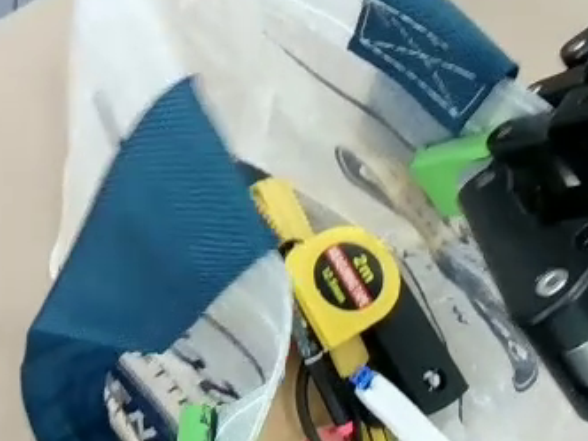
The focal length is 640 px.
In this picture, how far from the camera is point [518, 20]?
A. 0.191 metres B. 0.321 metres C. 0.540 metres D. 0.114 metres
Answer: C. 0.540 metres
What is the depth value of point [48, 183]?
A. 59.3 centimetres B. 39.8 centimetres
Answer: B. 39.8 centimetres
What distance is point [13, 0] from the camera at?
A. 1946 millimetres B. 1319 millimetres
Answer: B. 1319 millimetres
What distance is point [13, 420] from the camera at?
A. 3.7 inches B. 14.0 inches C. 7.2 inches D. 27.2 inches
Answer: B. 14.0 inches
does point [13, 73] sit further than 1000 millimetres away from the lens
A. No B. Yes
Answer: A. No
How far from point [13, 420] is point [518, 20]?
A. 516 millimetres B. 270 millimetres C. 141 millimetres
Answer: A. 516 millimetres
